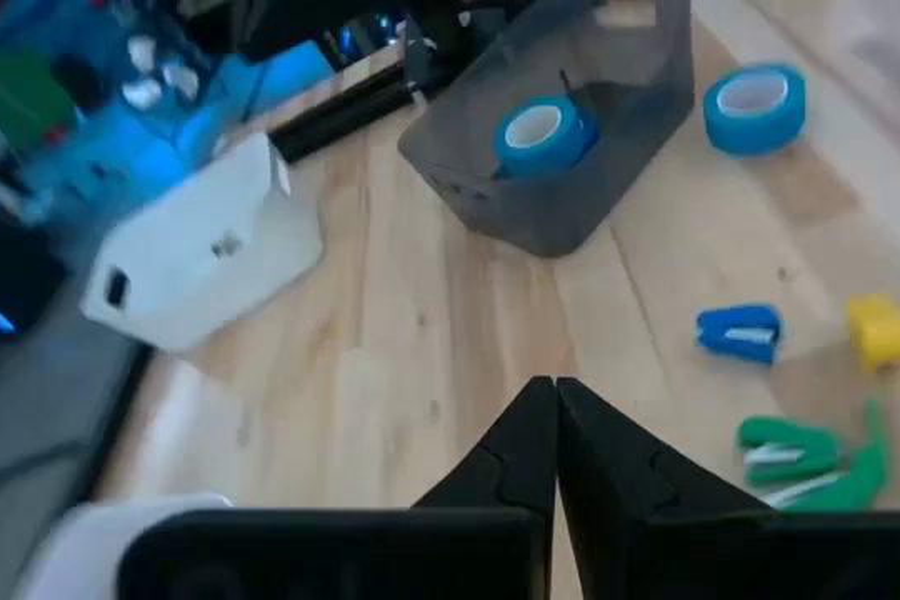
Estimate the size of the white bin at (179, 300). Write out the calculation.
Real span ~ 19.4 cm
Edge pixels: (101, 321), (292, 195)
Apparent span = sqrt((292 - 101)**2 + (321 - 195)**2) = 229 px
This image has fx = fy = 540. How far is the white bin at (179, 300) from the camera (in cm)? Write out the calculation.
Distance = focal length * real span / apparent span = 540 * 19.4 / 229 = 45.7 cm
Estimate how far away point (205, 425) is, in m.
0.420
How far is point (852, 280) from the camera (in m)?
0.272
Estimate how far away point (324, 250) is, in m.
0.498
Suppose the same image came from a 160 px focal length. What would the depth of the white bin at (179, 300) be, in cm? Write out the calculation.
Distance = focal length * real span / apparent span = 160 * 19.4 / 229 = 13.6 cm
